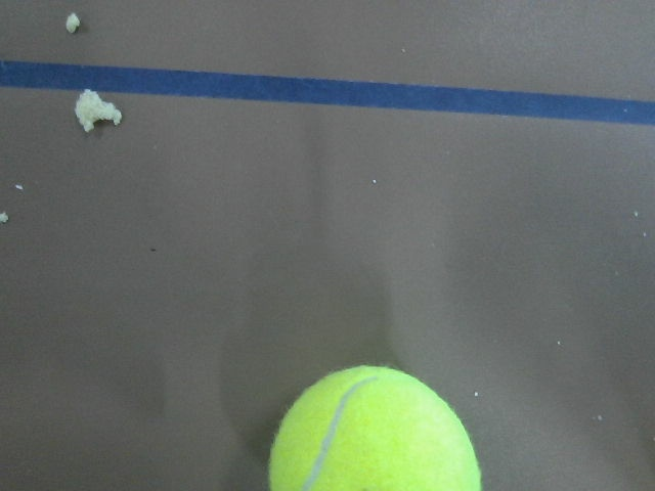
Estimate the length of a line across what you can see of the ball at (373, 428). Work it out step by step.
Real size: about 5.9 cm
Opposite edges: (278, 428), (465, 428)
Size in pixels = 465 - 278 = 187 px
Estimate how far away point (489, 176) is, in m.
0.19
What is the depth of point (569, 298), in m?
0.20
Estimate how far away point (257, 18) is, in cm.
18.3
